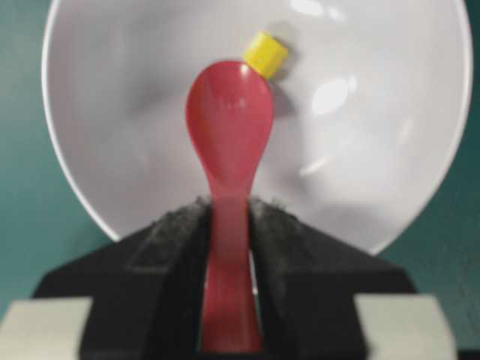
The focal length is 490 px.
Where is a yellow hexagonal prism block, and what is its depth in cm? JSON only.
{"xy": [266, 52], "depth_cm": 20.9}
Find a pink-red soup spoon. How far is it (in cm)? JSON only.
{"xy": [226, 142], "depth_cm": 17.7}
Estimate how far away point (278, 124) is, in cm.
22.0
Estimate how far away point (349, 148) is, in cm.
20.9
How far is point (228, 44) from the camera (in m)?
0.216
